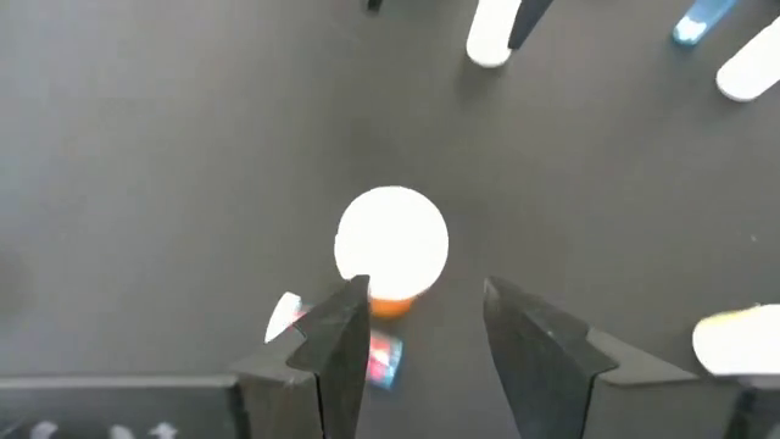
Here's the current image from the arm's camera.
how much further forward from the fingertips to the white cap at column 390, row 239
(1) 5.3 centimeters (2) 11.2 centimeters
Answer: 1
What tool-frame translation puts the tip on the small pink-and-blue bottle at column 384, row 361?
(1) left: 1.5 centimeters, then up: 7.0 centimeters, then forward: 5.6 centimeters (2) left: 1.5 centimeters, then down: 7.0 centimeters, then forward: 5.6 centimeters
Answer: 2
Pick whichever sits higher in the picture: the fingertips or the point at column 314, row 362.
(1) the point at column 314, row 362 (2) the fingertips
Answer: 2
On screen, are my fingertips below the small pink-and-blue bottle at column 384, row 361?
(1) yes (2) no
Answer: 2
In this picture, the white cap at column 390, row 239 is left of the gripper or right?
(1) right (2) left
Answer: 2
